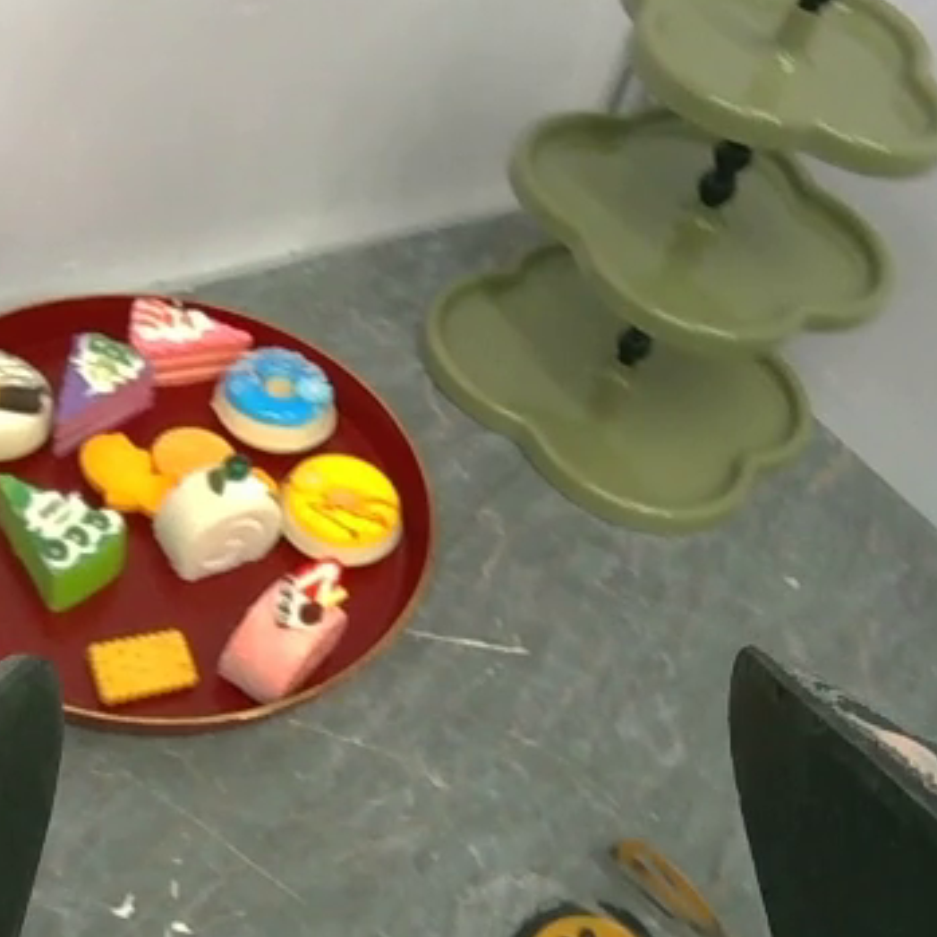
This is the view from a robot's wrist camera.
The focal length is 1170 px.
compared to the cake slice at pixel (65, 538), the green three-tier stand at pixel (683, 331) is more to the right in this shot.
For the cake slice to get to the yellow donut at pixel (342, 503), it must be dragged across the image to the right.
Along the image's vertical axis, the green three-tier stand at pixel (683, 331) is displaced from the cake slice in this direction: up.
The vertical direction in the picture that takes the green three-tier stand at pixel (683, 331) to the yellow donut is down.
